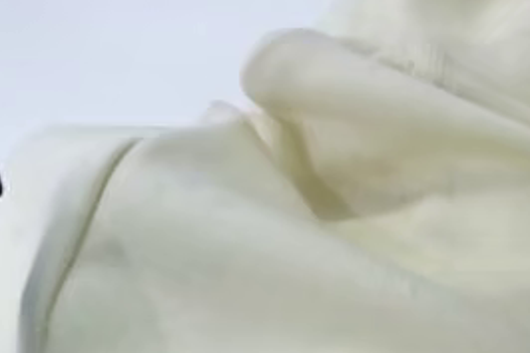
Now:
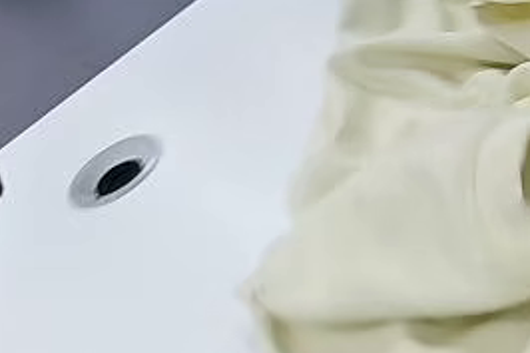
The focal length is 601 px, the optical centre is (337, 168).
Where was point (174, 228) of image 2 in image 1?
out of view
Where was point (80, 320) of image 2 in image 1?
out of view
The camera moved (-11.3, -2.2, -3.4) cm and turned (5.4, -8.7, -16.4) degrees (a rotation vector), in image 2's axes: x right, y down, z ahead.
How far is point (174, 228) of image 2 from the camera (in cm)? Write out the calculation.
Match in image 1: out of view, so can't triangulate
Depth by eye ≈ 33.8 cm
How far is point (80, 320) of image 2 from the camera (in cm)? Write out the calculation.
Match in image 1: out of view, so can't triangulate
Depth by eye ≈ 30.5 cm
